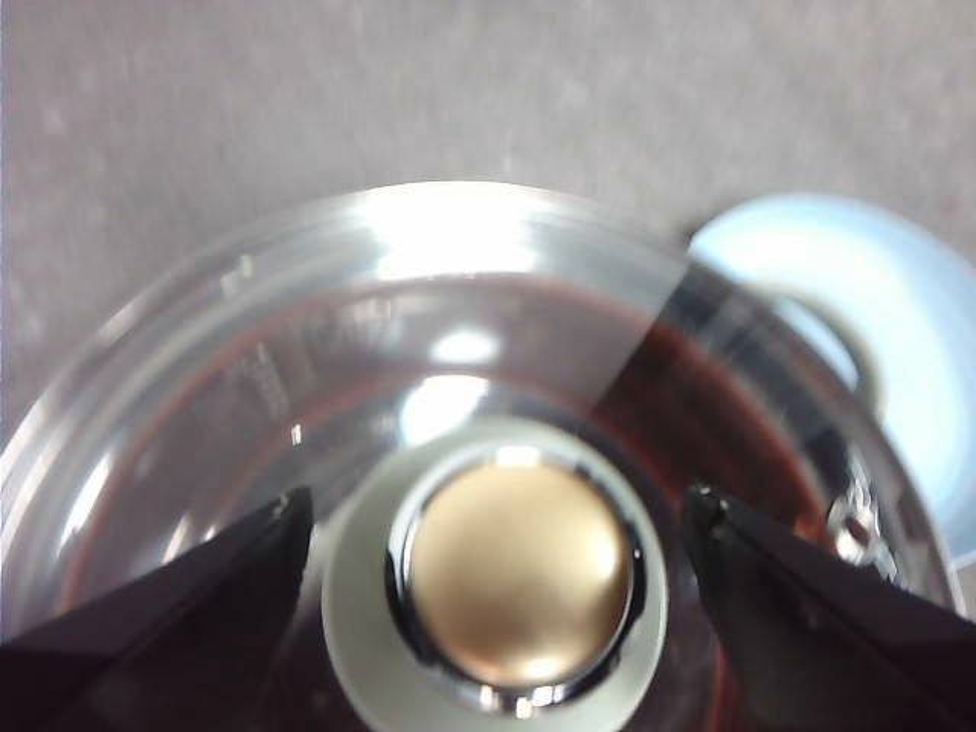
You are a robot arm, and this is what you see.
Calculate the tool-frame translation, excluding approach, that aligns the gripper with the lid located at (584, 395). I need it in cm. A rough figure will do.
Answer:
right by 3, down by 3
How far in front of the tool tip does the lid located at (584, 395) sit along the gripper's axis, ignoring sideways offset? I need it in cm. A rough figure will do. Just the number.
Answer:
13
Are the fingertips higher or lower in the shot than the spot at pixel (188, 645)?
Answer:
higher
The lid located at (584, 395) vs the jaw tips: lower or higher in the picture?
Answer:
higher
